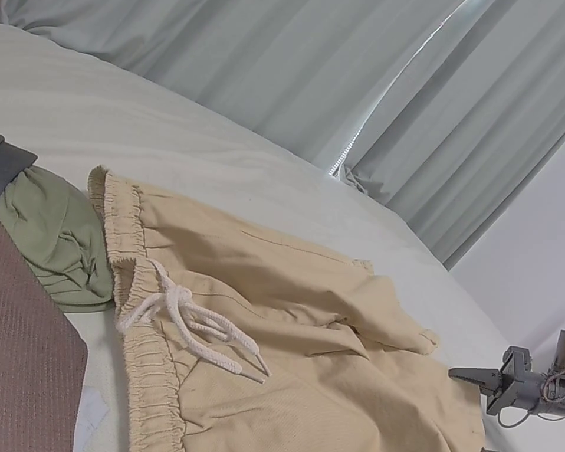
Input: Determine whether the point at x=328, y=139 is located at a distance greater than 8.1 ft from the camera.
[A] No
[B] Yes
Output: A
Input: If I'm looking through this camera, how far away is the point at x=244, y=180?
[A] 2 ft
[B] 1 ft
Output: A
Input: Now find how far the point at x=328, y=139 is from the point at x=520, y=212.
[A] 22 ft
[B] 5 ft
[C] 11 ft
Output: B
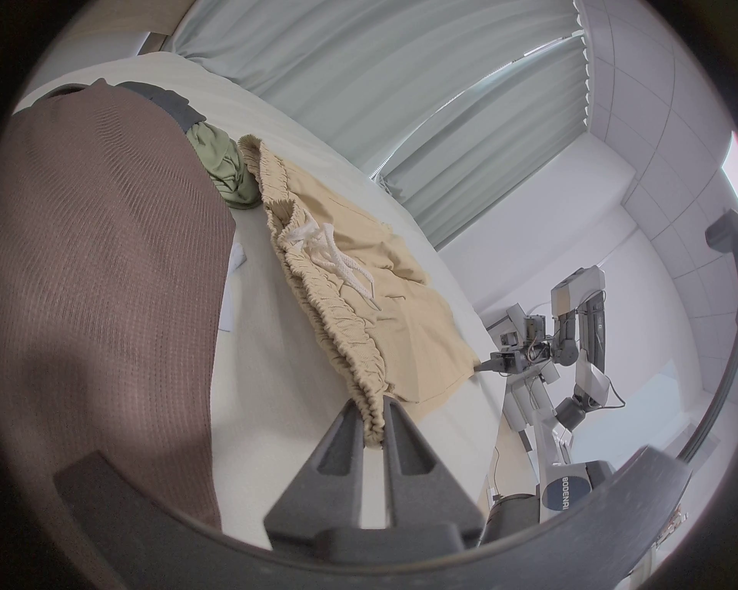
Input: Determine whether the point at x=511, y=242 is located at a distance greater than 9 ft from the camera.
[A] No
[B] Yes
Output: A
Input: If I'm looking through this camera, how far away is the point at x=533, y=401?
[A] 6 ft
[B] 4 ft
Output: A
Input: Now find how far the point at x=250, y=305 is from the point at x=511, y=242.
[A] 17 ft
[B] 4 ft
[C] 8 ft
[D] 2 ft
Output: C
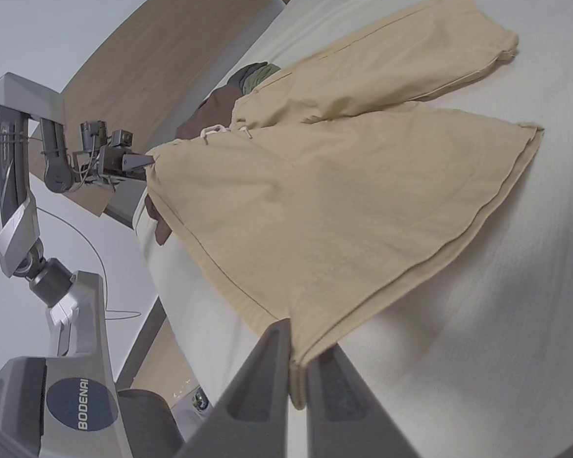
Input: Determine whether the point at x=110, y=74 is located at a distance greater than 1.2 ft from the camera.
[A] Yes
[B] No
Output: A
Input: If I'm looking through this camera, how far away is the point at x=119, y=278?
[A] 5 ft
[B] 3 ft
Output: B
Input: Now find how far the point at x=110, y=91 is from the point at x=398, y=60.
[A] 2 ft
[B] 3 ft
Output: B
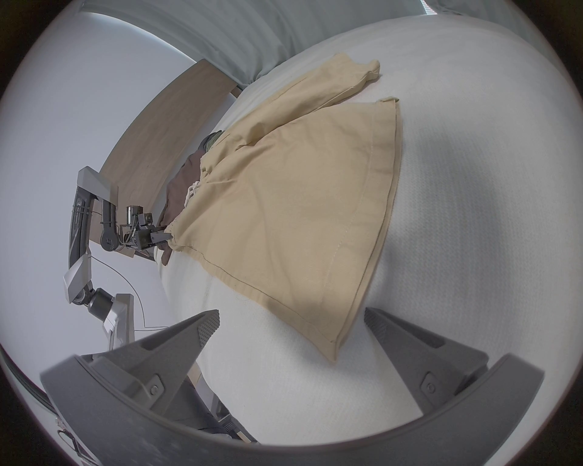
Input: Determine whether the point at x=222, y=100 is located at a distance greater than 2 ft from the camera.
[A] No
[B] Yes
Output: B
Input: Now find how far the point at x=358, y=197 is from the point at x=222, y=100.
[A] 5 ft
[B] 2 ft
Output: A
